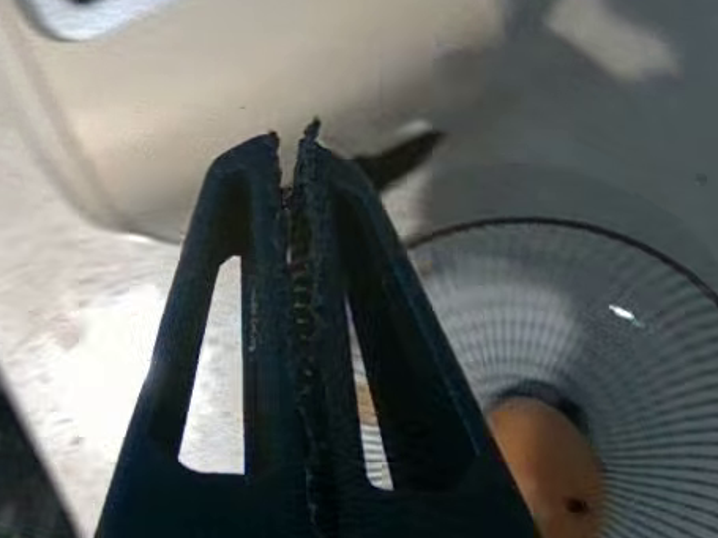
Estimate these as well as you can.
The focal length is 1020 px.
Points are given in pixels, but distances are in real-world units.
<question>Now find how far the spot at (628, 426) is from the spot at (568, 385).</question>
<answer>2.5 centimetres.</answer>
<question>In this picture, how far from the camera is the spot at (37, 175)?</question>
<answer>40.1 centimetres.</answer>
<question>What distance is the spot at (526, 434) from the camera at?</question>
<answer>37.9 centimetres.</answer>
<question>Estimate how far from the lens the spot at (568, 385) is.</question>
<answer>40.4 centimetres.</answer>
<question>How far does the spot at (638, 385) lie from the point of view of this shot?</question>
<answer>39.9 centimetres.</answer>
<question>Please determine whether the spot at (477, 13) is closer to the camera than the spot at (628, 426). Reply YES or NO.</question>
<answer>YES.</answer>
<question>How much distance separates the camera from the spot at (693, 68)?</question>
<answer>41.0 centimetres.</answer>
